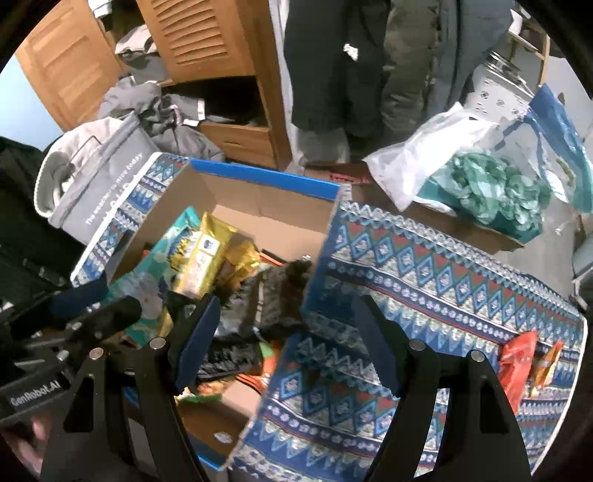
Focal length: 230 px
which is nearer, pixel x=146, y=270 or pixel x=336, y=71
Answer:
pixel x=146, y=270
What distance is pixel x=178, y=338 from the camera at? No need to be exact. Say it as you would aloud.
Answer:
eight centimetres
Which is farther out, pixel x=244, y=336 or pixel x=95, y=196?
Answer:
pixel x=95, y=196
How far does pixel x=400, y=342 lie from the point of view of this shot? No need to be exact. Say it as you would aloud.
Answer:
seven centimetres
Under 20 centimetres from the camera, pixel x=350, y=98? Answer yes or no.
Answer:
no
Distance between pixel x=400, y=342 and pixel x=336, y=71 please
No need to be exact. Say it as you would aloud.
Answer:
forty-seven centimetres
